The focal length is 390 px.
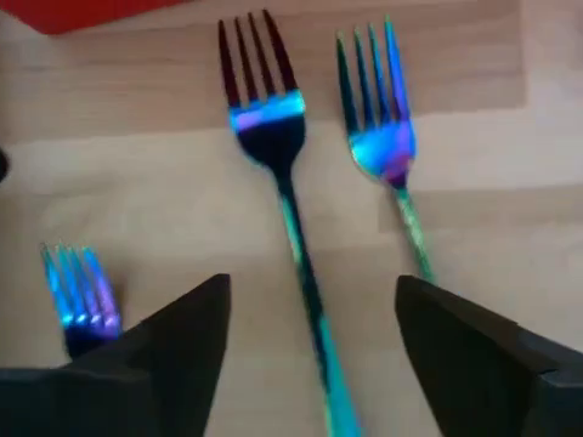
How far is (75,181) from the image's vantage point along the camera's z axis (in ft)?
0.513

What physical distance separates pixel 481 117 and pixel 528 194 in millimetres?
34

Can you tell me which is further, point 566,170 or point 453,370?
point 566,170

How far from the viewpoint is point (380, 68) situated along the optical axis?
0.505 feet

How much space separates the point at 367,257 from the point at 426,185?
3.5 centimetres

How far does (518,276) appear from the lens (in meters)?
0.149

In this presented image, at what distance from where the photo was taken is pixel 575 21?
6.02 inches

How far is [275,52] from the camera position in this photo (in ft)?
0.507

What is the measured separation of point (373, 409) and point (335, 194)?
0.082 m

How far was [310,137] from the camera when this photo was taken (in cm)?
15.4

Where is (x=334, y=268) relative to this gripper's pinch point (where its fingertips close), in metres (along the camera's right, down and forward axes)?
(0.013, -0.001, 0.042)

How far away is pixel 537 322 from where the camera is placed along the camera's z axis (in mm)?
148

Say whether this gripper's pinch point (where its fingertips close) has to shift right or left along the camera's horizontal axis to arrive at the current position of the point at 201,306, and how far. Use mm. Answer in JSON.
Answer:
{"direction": "left", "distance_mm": 22}

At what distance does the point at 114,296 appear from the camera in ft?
0.505

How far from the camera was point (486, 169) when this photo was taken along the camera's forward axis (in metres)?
0.151

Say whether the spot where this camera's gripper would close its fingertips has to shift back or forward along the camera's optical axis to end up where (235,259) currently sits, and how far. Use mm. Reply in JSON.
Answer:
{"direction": "forward", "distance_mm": 43}

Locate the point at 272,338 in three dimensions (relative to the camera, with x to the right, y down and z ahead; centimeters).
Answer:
(-0.7, 4.6, 15.1)

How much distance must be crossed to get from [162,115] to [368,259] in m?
0.099

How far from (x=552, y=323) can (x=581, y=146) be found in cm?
6.6

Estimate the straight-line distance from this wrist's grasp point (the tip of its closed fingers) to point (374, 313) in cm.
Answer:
5.2

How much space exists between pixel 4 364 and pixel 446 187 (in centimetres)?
19.1

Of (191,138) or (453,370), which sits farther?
(191,138)

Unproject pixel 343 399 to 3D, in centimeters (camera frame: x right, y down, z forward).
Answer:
(1.9, 6.7, 14.6)

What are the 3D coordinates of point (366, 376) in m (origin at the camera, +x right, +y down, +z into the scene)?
(0.028, 0.060, 0.149)
